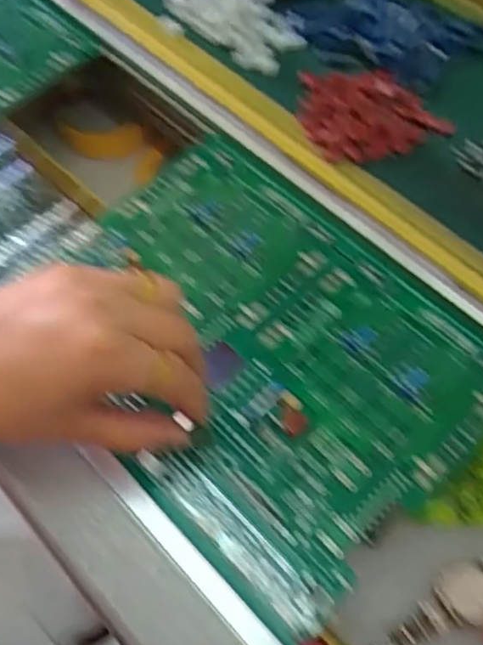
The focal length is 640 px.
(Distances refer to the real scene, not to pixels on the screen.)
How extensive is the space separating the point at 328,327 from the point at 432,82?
176mm

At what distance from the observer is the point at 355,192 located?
36.8 cm

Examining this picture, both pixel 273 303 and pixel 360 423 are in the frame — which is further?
pixel 273 303

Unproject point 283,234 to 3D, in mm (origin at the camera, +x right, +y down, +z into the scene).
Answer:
(24, -50, 368)

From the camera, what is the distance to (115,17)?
466 millimetres

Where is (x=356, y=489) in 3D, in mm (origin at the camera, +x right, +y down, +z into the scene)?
(54, 78, 297)

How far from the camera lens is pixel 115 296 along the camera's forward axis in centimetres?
26.5

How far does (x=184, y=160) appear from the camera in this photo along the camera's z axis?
1.310ft

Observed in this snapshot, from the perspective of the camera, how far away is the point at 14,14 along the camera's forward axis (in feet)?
1.594

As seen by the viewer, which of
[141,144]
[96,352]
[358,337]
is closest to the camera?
[96,352]

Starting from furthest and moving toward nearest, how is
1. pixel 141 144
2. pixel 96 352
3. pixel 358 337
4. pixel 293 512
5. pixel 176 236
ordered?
1. pixel 141 144
2. pixel 176 236
3. pixel 358 337
4. pixel 293 512
5. pixel 96 352

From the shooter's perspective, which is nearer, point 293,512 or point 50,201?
point 293,512

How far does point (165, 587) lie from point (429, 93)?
31.6 centimetres

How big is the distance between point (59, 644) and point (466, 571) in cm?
29.2

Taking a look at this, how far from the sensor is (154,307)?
0.900 feet

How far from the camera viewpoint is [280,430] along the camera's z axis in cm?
31.1

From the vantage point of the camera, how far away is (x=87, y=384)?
24.9cm

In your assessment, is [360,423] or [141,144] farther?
[141,144]

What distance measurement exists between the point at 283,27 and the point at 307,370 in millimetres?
242

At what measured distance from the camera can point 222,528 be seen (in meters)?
0.293

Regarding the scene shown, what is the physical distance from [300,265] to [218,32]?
0.177m

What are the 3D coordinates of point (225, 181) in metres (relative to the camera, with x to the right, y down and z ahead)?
(-0.009, -0.084, 0.388)

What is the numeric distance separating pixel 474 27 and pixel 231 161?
7.39 inches
